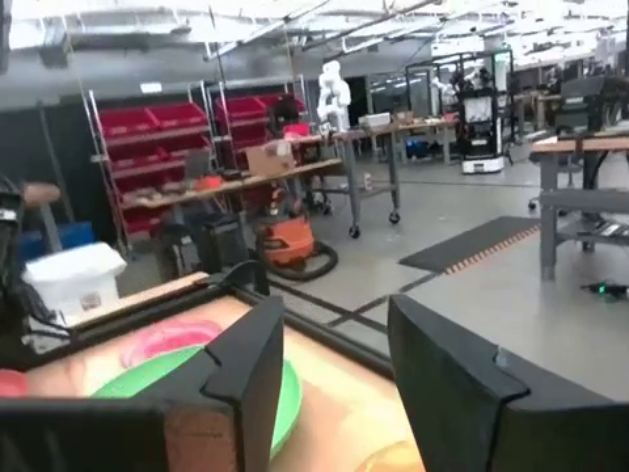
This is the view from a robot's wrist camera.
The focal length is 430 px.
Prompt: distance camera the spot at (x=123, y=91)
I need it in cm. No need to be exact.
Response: It's roughly 402 centimetres from the lens.

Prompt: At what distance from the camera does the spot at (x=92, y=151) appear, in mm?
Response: Roughly 3568 millimetres from the viewpoint.

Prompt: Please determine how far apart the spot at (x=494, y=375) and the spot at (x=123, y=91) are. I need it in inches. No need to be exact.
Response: It comes to 181 inches.

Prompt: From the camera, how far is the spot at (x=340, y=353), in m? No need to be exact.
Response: Maybe 0.55 metres.

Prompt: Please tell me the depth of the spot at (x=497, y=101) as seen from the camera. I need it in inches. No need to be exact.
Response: That's 200 inches.

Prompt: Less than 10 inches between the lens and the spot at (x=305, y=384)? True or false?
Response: False.

